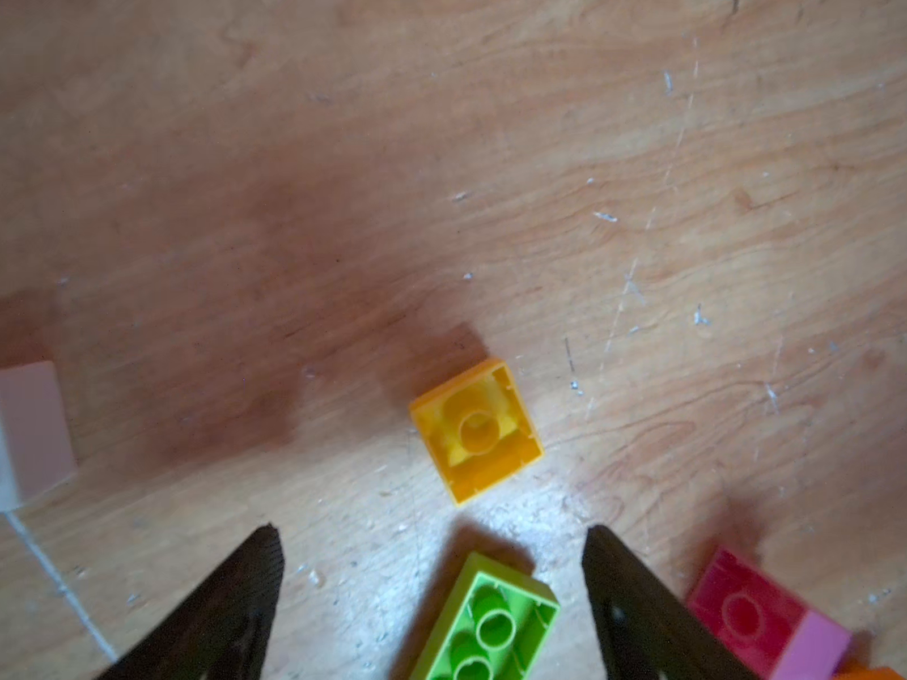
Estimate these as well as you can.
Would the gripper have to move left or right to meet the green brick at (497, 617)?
right
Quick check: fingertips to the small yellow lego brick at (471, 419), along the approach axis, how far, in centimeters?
around 3.2 centimeters
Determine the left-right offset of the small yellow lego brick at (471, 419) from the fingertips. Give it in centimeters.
right: 1.3 centimeters
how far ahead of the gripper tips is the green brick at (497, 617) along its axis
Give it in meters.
around 0.011 meters
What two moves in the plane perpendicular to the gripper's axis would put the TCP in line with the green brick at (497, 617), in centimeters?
right: 2.3 centimeters; down: 5.1 centimeters
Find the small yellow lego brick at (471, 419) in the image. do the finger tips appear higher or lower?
lower
